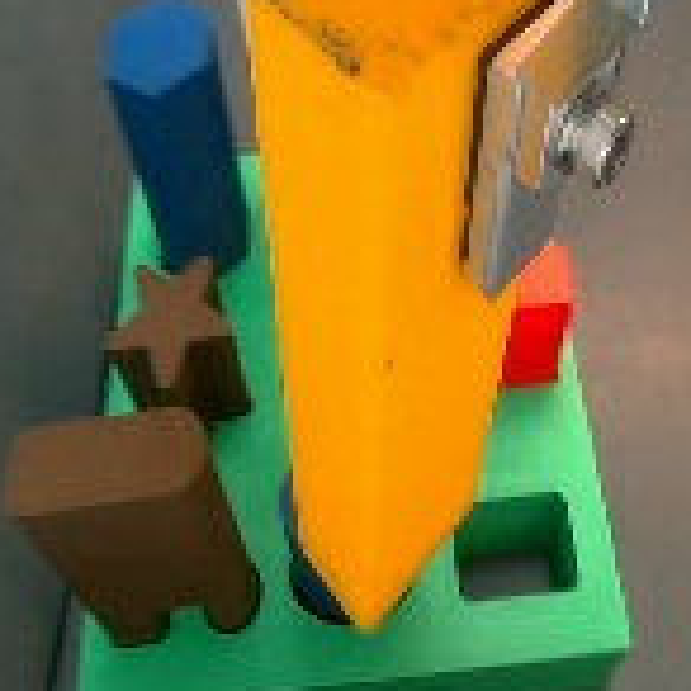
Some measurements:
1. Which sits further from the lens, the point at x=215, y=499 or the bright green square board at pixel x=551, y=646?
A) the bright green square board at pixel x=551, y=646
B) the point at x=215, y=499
A
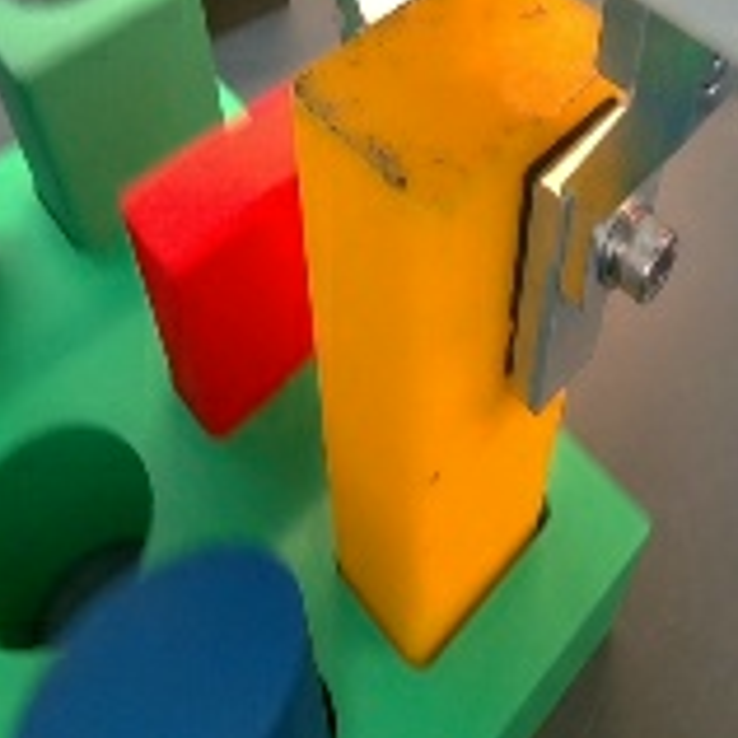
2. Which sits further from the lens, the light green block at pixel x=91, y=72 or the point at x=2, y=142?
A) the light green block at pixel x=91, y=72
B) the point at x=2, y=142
B
